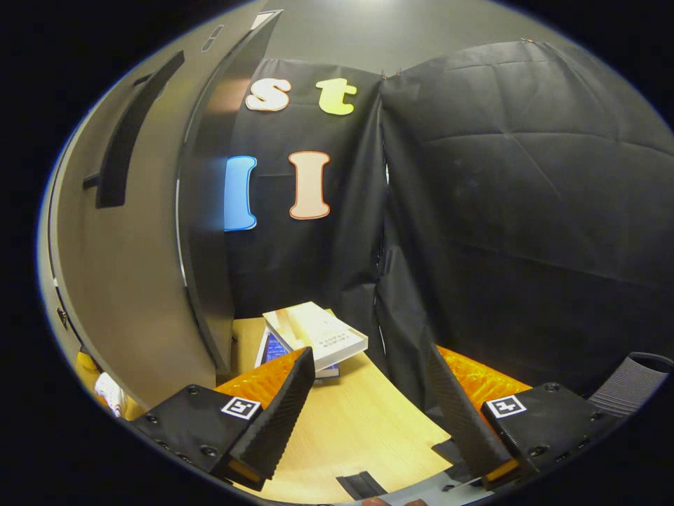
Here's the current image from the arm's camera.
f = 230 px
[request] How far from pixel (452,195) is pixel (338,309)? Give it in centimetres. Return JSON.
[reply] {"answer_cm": 70.4}
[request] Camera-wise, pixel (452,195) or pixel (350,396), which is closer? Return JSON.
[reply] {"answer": "pixel (350,396)"}
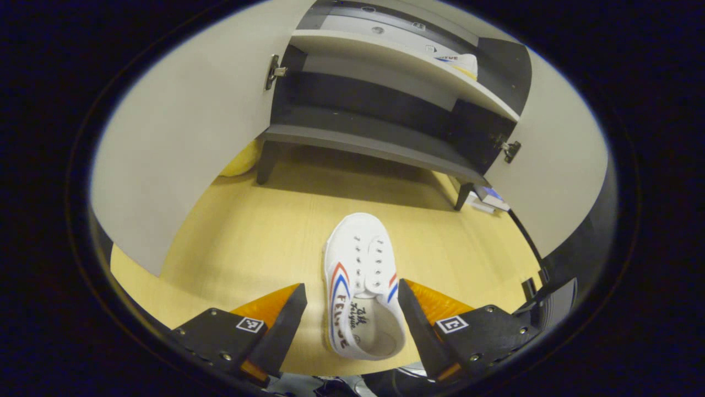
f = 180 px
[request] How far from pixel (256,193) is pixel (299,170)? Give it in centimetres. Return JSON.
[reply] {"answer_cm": 11.9}
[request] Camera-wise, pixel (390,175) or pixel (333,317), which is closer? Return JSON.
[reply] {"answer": "pixel (333,317)"}
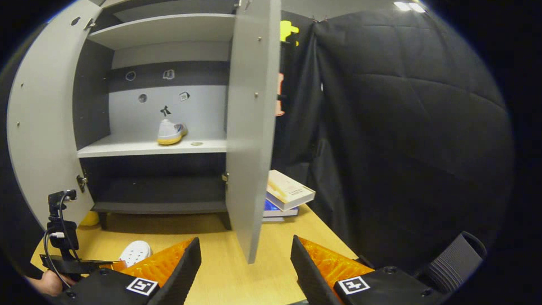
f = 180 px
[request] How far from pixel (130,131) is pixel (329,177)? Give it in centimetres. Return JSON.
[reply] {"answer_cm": 108.4}
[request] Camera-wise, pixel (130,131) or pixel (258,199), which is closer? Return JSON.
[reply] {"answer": "pixel (258,199)"}
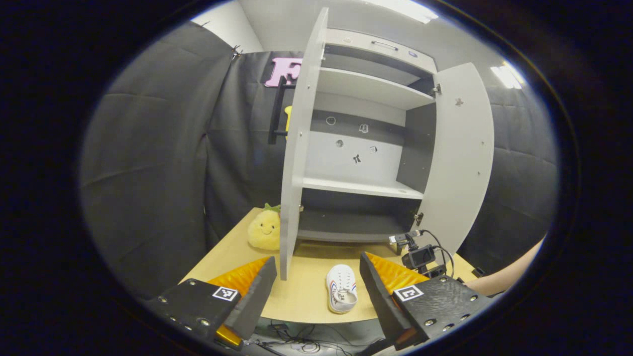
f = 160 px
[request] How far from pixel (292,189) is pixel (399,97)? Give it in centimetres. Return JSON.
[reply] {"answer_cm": 63.8}
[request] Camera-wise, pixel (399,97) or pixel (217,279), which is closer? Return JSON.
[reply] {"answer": "pixel (217,279)"}
